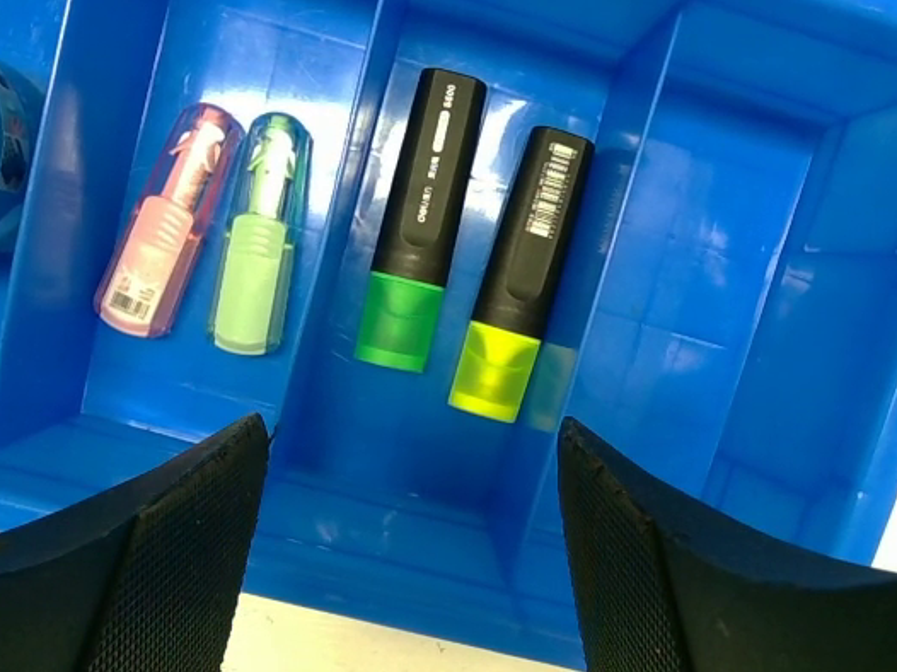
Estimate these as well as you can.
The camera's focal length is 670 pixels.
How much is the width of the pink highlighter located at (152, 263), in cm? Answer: About 2.4 cm
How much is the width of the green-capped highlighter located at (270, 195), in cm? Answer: About 2.2 cm
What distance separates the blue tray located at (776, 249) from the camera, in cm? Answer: About 25.4 cm
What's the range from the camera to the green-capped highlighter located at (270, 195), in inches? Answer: About 9.2 in
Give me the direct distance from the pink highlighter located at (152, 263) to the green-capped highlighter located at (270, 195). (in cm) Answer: About 4.7 cm
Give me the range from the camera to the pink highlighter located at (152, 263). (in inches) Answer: About 9.1 in
